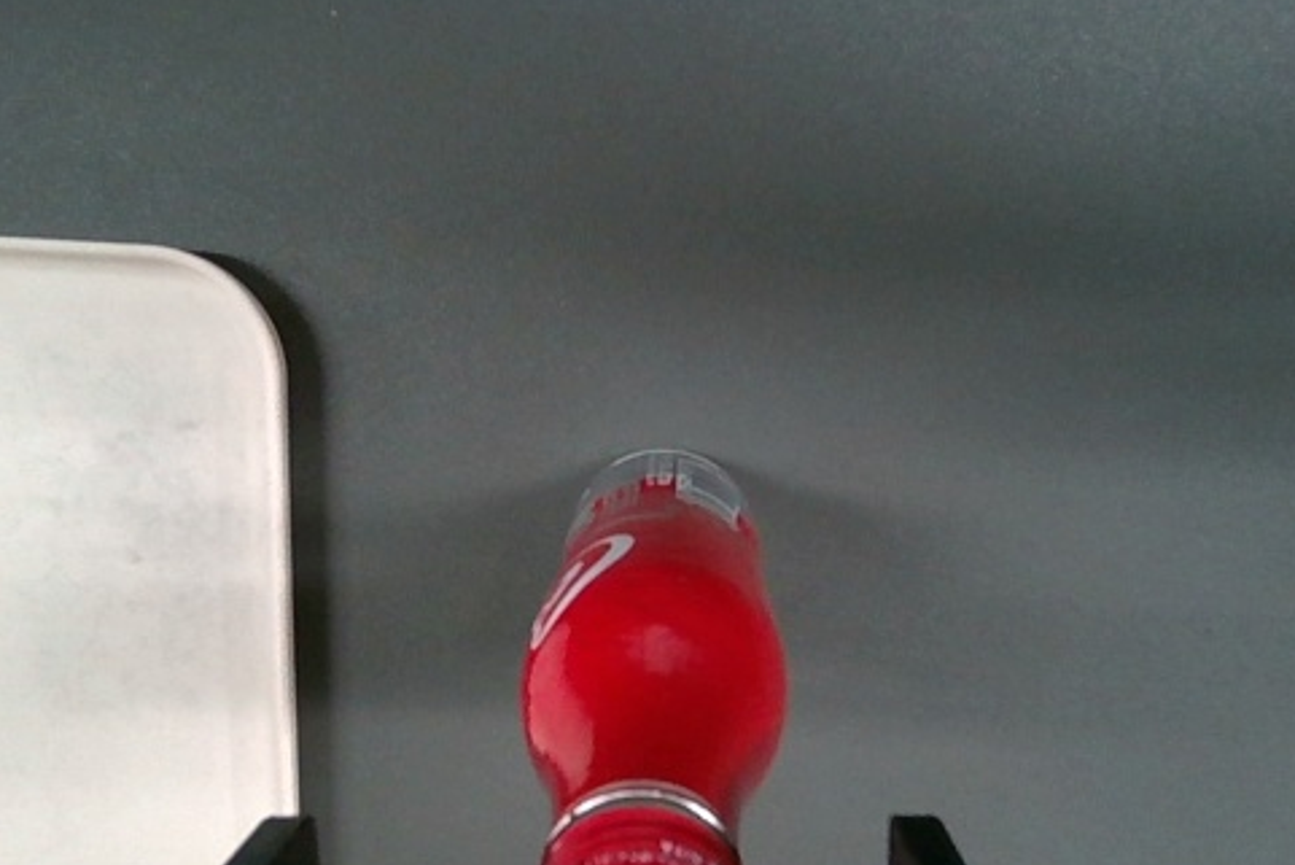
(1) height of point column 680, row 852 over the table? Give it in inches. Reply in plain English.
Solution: Its height is 6.8 inches.
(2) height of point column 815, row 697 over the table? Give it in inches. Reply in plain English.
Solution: Its height is 0.0 inches.
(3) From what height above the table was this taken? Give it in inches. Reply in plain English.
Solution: It's 11.2 inches up.
